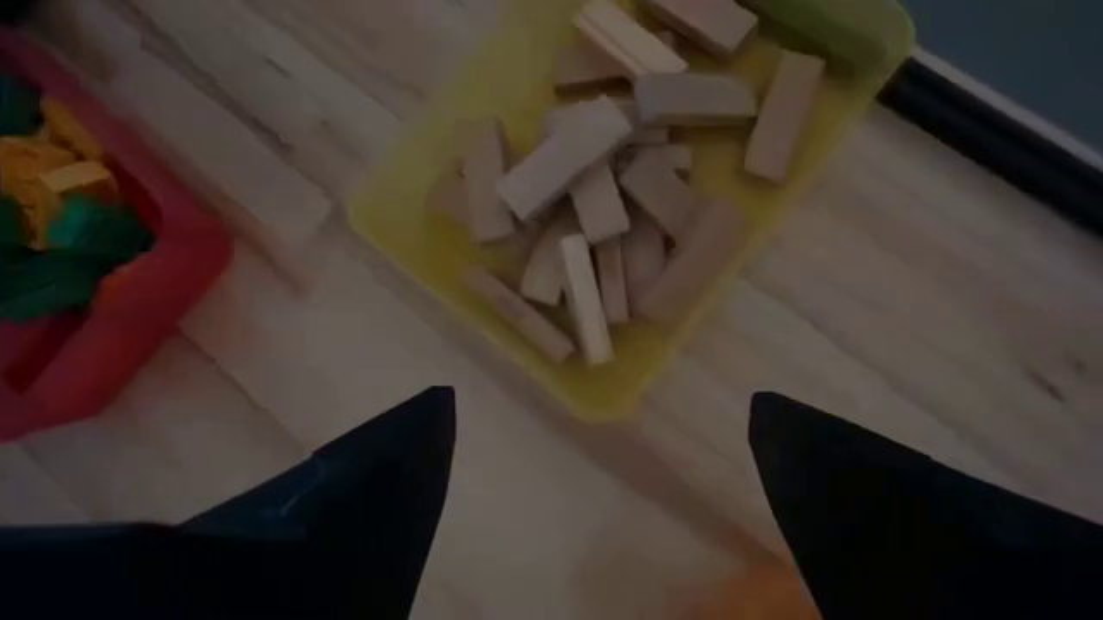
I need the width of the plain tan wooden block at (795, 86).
1.0 inches
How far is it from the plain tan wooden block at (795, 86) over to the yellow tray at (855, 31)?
1.6 inches
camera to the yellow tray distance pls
11.4 inches
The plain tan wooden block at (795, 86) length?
3.0 inches
